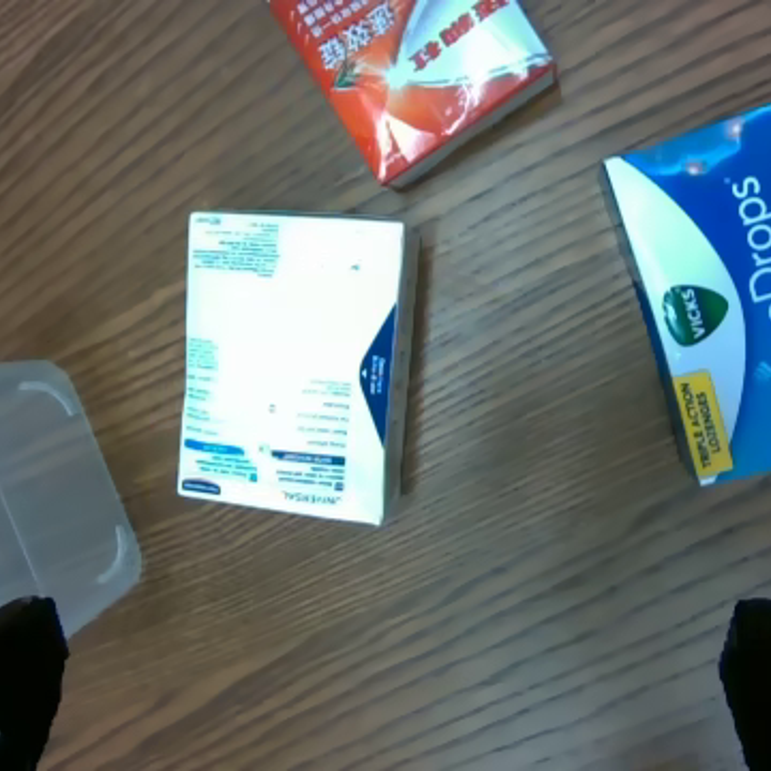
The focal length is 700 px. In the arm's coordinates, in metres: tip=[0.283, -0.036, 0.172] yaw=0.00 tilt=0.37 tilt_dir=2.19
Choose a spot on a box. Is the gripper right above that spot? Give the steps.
Box: pixel (763, 206)
Where the gripper would land: (489, 413)
Gap right in the picture ≈ 0.085 m
Gap up in the picture ≈ 0.073 m
Picture right, in the arm's axes = (cos(yaw), sin(yaw)) = (cos(0.00), sin(0.00)) = (1.000, 0.000)
Picture up, in the arm's axes = (-sin(yaw), cos(yaw)) = (0.000, 1.000)
Move = gap right × picture right + gap up × picture up = 0.085 × (1.000, 0.000) + 0.073 × (0.000, 1.000) = (0.085, 0.073) m
New position = tip + move = (0.283, -0.036) + (0.085, 0.073) = (0.368, 0.037) m
Length of the move = √(0.085² + 0.073²) = 0.112 m
Lined up (within 0.02 m)? 0.112 ≥ 0.02, so no
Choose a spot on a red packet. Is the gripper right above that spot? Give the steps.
Red packet: pixel (425, 65)
Where the gripper would land: (489, 413)
Gap right in the picture ≈ -0.022 m
Gap up in the picture ≈ 0.122 m
Picture right, in the arm's axes = (cos(yaw), sin(yaw)) = (cos(0.00), sin(0.00)) = (1.000, 0.000)
Picture up, in the arm's axes = (-sin(yaw), cos(yaw)) = (0.000, 1.000)
Move = gap right × picture right + gap up × picture up = -0.022 × (1.000, 0.000) + 0.122 × (0.000, 1.000) = (-0.022, 0.122) m
New position = tip + move = (0.283, -0.036) + (-0.022, 0.122) = (0.261, 0.086) m
Length of the move = √((-0.022)² + 0.122²) = 0.124 m
Lined up (within 0.02 m)? 0.124 ≥ 0.02, so no
